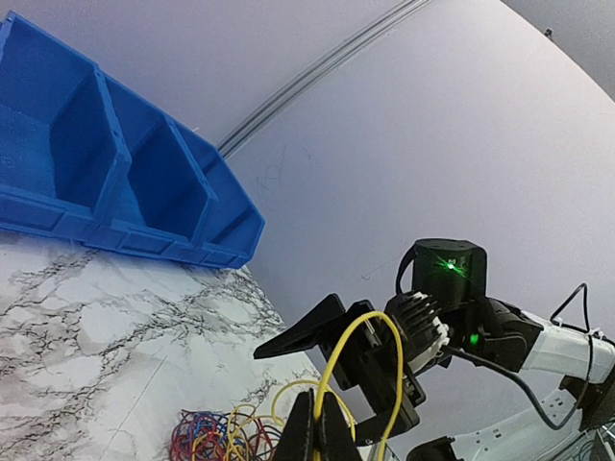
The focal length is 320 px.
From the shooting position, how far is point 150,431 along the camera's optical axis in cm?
21.7

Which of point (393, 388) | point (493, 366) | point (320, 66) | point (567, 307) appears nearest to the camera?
point (393, 388)

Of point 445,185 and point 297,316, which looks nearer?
point 445,185

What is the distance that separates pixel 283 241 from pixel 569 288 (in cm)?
61.9

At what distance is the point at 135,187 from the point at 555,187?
0.788m

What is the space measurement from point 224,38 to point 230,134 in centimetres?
26.9

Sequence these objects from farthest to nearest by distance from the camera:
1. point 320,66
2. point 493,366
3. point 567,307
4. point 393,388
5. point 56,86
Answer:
point 320,66 → point 567,307 → point 56,86 → point 493,366 → point 393,388

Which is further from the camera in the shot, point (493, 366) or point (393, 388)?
point (493, 366)

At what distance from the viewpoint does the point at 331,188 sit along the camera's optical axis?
687mm

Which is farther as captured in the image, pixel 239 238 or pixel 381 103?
pixel 381 103

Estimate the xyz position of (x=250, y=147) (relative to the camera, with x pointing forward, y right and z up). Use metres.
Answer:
(0.761, -0.154, 0.218)

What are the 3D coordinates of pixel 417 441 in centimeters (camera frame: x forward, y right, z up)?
(55.8, 21.5, -42.4)

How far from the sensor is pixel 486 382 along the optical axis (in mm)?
536

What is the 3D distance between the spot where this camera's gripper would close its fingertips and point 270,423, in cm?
32.5

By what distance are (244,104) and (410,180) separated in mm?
409

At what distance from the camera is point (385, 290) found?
0.625m

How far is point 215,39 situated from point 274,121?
0.907 ft

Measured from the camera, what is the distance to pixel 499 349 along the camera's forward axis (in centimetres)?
26.8

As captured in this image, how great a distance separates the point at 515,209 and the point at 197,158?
2.092ft

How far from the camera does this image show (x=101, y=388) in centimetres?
20.6

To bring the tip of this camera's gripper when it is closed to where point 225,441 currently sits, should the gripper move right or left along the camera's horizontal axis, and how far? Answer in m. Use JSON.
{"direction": "left", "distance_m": 0.080}

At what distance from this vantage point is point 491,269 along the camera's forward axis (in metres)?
0.569

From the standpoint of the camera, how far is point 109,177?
25.3 centimetres

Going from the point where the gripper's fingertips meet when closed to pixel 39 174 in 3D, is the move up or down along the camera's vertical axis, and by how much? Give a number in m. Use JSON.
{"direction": "up", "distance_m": 0.125}

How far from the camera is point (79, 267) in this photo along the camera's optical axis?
269 millimetres

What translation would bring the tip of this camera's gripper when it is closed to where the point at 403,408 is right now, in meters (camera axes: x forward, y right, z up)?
(0.114, 0.064, -0.072)

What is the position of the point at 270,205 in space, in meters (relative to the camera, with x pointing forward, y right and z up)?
(0.723, -0.097, 0.072)
